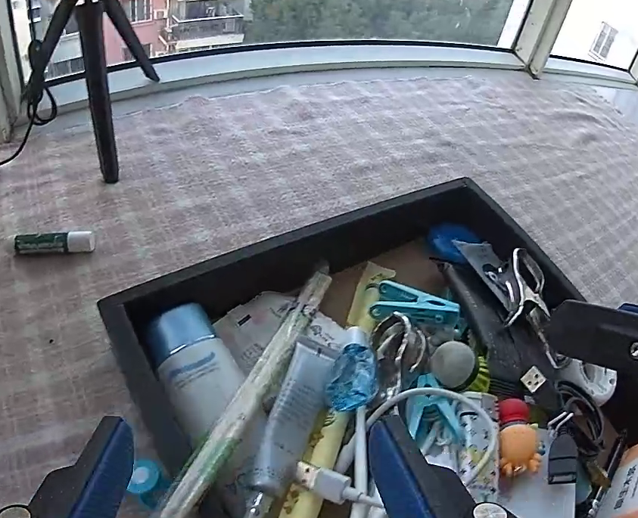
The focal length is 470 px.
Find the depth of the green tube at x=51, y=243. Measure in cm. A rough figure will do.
30
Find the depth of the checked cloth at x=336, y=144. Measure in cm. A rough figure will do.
47
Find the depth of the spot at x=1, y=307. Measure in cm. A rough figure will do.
27
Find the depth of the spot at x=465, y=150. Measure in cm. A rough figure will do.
52
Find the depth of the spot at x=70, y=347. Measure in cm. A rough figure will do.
27
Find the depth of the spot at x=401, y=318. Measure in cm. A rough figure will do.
26
